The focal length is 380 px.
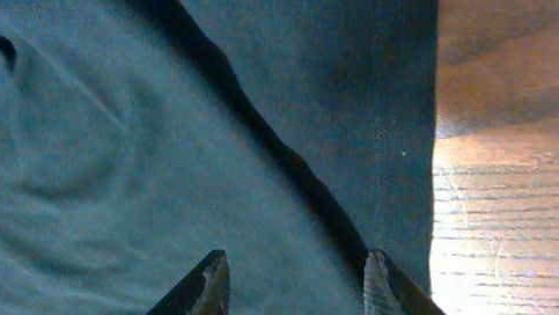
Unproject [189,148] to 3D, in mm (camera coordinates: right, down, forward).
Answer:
(-41, -4, 173)

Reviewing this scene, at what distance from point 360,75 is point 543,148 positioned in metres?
0.064

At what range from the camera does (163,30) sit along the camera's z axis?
0.158m

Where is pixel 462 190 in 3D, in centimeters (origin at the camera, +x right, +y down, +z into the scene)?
(6.5, 1.2, 13.1)

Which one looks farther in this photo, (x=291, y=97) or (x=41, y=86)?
(x=41, y=86)

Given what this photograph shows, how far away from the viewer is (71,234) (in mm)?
228

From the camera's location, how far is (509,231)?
128 mm

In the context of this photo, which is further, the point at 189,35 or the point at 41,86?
the point at 41,86

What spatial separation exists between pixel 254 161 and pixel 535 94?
0.105 metres

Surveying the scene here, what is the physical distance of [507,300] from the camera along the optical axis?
0.448ft

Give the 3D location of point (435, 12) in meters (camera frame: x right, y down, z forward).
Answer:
(0.050, -0.047, 0.116)

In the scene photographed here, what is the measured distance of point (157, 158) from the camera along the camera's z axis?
183 millimetres

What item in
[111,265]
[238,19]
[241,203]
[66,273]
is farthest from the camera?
[66,273]

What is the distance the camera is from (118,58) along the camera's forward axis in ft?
0.562

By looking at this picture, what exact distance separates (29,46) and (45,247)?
0.124 m

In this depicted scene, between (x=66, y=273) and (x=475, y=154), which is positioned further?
(x=66, y=273)

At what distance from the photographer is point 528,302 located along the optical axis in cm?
13.4

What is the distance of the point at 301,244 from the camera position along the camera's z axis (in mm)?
165

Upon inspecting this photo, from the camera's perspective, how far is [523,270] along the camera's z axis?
0.429 feet

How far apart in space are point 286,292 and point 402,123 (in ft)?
0.315

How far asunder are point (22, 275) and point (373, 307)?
0.267 m

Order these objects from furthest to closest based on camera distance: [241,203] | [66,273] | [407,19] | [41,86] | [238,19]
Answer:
[66,273], [41,86], [241,203], [238,19], [407,19]

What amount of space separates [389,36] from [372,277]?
0.262 ft
